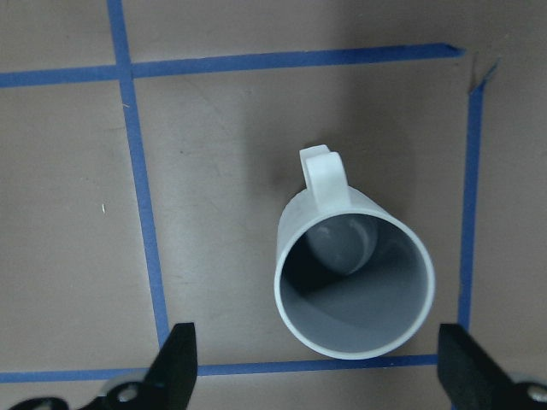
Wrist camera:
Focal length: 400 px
[request] Distance of point (438,373) from the lens? Measure in inches. Number only.
[reply] 5.8
[request] Estimate depth: point (30,40). Measure in inches. Number only.
[reply] 10.4
[request] Figure out whether point (367,32) or point (485,356) is nearer the camera.
[reply] point (485,356)
[request] Ranking point (402,330) and point (10,225) by distance from the camera, which comes out farther?
[reply] point (10,225)
[request] Camera distance of point (334,67)? Measure in inches. Number only.
[reply] 10.6
